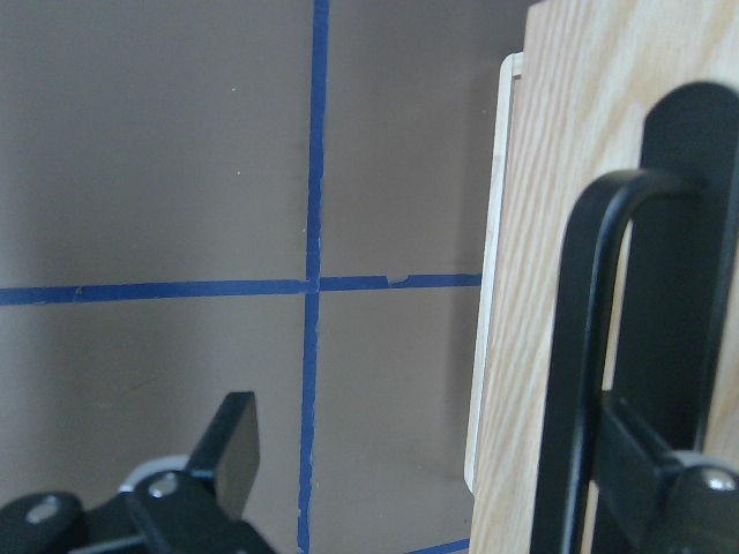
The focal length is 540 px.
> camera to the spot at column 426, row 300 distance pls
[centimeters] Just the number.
40.5
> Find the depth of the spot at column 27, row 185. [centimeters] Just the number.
29.8
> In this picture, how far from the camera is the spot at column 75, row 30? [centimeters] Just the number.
28.9
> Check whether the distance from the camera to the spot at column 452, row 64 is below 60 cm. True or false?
True
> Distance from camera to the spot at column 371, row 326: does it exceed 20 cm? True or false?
True
